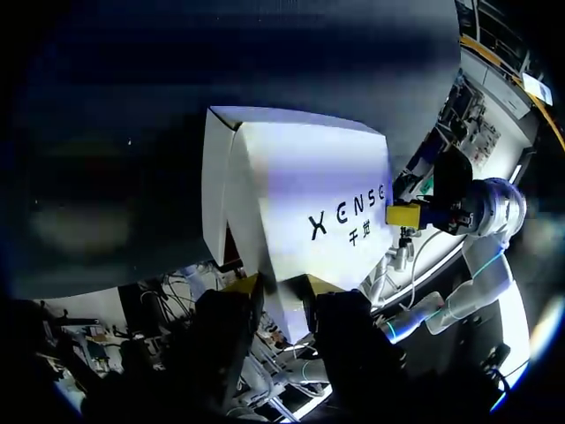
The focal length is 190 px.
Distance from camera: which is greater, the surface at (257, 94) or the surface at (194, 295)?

the surface at (194, 295)

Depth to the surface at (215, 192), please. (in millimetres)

about 111 millimetres

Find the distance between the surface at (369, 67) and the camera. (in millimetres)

about 146 millimetres

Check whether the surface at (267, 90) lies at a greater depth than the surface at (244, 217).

yes

